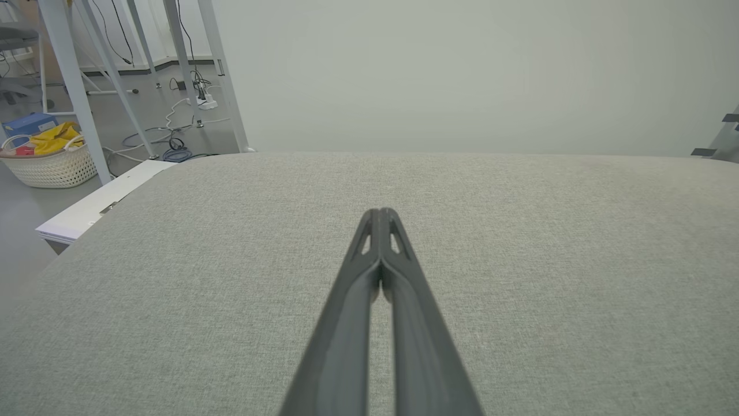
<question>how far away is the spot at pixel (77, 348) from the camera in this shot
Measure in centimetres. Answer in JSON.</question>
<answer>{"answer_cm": 20.1}</answer>
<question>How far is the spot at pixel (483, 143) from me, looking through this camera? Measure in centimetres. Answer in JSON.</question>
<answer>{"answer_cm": 68.3}</answer>
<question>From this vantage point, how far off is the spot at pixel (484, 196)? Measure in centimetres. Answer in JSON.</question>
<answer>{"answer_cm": 34.0}</answer>
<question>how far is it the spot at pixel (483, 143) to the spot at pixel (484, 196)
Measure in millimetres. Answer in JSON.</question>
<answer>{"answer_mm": 393}</answer>
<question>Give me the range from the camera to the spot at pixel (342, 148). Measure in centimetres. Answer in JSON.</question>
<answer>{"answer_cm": 71.7}</answer>
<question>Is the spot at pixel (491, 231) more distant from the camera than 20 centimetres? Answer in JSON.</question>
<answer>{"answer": true}</answer>
